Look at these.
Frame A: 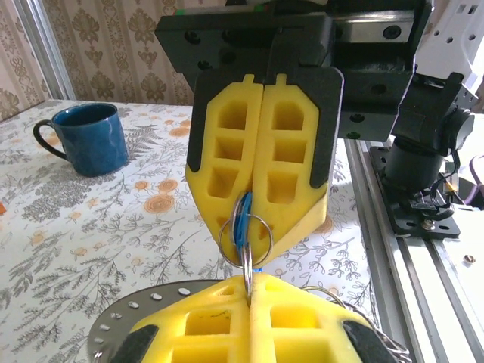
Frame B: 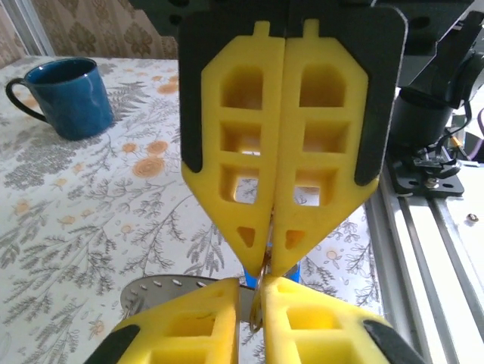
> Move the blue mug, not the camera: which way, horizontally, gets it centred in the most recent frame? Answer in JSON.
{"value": "right"}
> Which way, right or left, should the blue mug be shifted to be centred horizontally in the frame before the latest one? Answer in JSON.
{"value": "right"}
